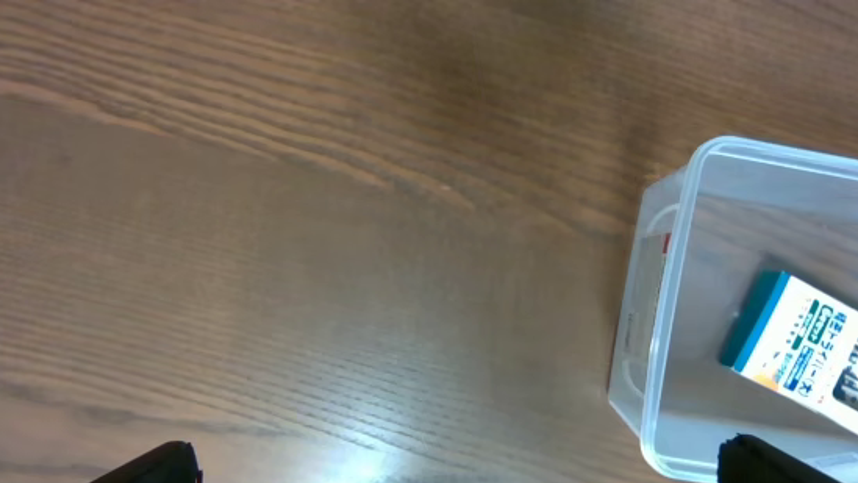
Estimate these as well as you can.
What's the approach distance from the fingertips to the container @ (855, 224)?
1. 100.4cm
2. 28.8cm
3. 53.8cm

2

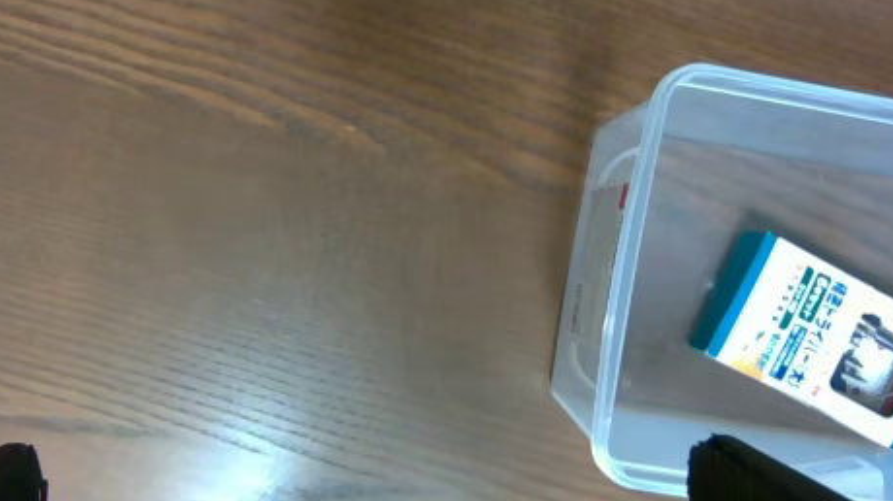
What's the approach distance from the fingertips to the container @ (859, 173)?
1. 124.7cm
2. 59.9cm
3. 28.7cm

3

